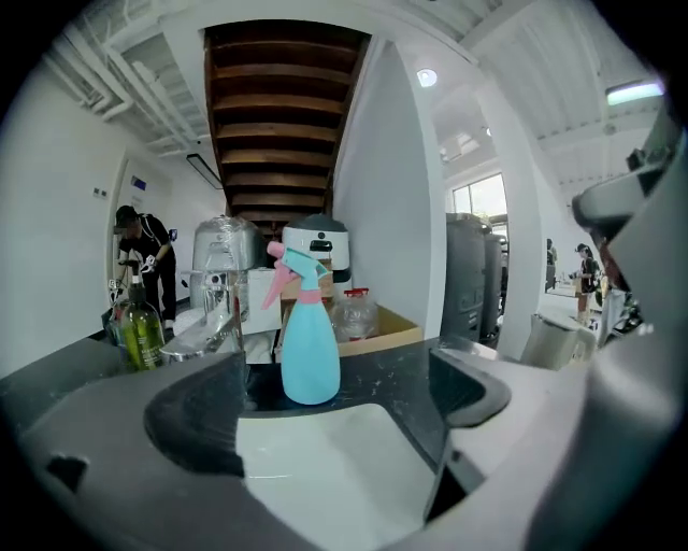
Q: Which is at a greater distance from the camera, the point at <442, 139> or the point at <255, 227>?
A: The point at <442, 139>.
Q: Estimate the camera's range to the point at <463, 306>. I need it in centimeters.
A: About 80.9cm.
Q: What distance is the point at <371, 192> from the camera at (centimeters)?
A: About 107.2cm.
